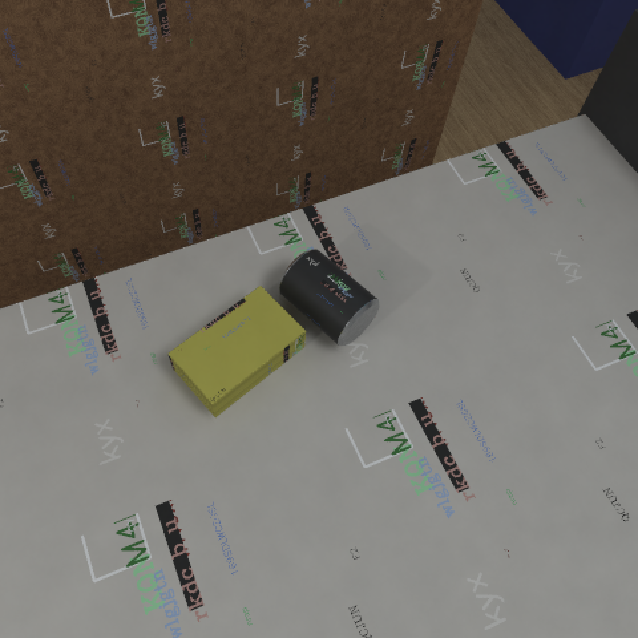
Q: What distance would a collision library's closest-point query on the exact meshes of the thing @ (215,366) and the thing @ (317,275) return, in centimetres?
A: About 1.7 cm
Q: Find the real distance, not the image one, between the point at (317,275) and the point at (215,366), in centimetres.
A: About 16.3 cm
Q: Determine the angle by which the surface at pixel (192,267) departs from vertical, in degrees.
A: About 90 deg
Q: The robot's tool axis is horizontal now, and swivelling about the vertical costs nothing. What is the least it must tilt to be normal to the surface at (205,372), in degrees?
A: About 90 deg
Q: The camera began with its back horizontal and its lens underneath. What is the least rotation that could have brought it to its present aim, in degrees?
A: About 29 deg
